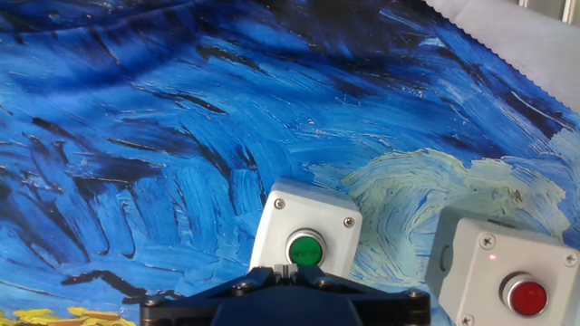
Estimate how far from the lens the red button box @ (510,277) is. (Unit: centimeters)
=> 28.7 cm
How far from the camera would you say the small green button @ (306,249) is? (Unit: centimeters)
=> 28.9 cm
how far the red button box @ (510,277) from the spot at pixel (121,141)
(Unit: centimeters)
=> 33.1 cm
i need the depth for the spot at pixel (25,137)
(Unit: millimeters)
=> 369 mm
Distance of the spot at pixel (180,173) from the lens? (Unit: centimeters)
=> 37.0 cm
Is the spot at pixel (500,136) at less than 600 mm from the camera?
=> yes
